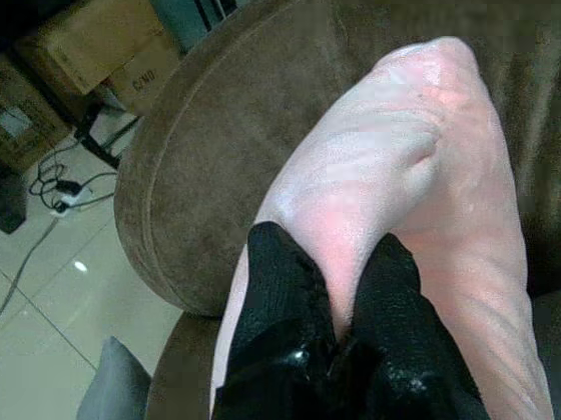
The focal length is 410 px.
what depth is the spot at pixel (19, 325) at
(Unit: centimeters)

about 119.2cm

Between the spot at pixel (167, 240) and the spot at pixel (389, 198), which is at greater depth?

the spot at pixel (167, 240)

Distance from camera: which is greater, the spot at pixel (476, 15) or the spot at pixel (38, 317)?

the spot at pixel (38, 317)

So is the spot at pixel (251, 190) further from the camera than 70cm, would you say? True or false?

false

Say how far the spot at pixel (19, 325) is from the spot at pixel (476, 15). (Unit: centimeters)

about 134.0cm

what is distance of the spot at pixel (327, 19) to the camera
(Unit: centimeters)

about 41.2cm

